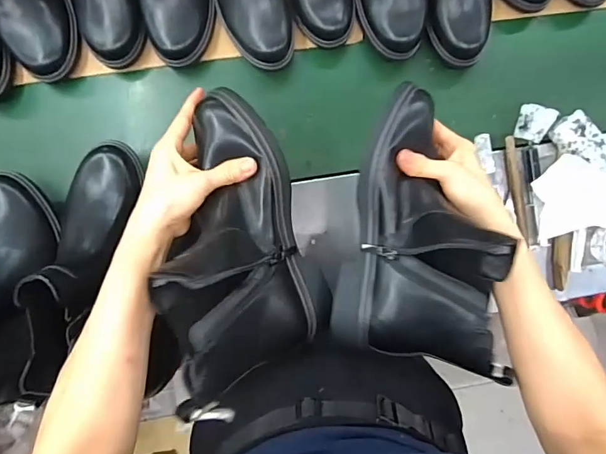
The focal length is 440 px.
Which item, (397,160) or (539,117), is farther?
(539,117)

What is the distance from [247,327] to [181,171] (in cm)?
16.2

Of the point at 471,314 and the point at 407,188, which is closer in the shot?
the point at 471,314

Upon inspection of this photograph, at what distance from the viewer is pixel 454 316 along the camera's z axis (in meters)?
0.400

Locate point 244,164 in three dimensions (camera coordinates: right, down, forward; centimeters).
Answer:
(-5.5, -6.0, 42.6)

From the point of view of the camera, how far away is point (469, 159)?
447mm

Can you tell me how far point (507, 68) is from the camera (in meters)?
0.642

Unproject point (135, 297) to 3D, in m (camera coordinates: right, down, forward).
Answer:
(-0.145, 0.062, 0.389)

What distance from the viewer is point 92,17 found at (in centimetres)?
59.4

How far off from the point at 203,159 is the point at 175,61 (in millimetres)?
252

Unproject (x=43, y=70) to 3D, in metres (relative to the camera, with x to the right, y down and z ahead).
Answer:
(-0.346, -0.210, 0.605)

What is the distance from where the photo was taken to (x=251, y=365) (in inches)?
16.65

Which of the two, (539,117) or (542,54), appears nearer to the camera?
(539,117)

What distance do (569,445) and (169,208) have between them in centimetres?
39.3

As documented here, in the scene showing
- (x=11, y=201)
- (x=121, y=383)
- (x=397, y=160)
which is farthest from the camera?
(x=11, y=201)

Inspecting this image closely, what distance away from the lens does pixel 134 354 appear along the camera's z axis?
38.2cm

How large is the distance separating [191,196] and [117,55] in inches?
12.15

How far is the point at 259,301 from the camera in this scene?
0.413 metres

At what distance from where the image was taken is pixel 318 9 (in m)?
0.593

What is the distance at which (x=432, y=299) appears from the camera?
40.8 cm

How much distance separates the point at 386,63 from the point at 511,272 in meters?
0.384

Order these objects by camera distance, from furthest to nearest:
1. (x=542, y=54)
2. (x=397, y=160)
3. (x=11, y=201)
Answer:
(x=542, y=54), (x=11, y=201), (x=397, y=160)

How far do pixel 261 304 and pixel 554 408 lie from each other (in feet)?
0.887
